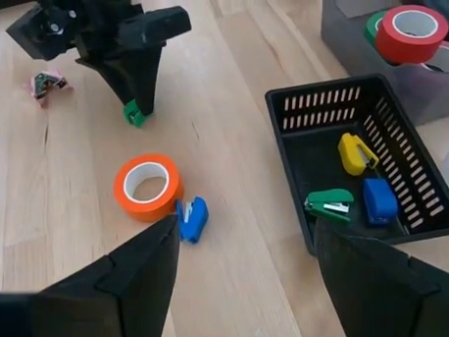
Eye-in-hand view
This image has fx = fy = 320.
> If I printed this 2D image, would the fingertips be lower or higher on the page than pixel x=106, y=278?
Higher.
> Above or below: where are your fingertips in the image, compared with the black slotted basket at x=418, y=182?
Below.
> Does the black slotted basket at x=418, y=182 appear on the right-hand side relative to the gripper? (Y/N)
Y.
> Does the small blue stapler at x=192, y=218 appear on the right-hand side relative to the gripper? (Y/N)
N.
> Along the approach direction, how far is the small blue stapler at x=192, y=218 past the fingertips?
5.9 in.
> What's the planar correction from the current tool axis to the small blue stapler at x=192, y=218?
1.4 in left, then 3.0 in down.
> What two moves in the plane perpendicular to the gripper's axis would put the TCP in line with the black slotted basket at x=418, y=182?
5.8 in right, then 1.5 in down.
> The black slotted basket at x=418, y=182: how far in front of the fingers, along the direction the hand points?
5.5 in.
